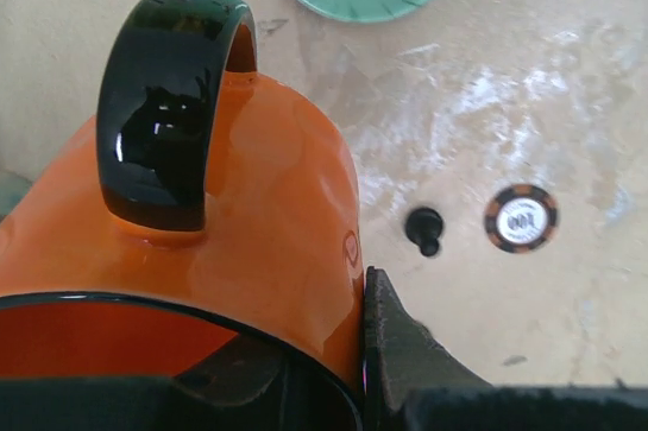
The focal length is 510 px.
### Tap the orange-and-black chip at (521, 215) on its left side, camera view. Does the orange-and-black chip at (521, 215) end up closer or farther, relative to the black knob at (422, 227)?
Options: farther | closer
farther

### If the image were flipped so that left becomes right, which side of the orange-and-black chip at (521, 215) would the black knob be on, left or right?
Options: right | left
right

### If a camera's view just spans the orange-and-black chip at (521, 215), would the black knob at that same distance fit inside it too?
Options: yes | no
yes

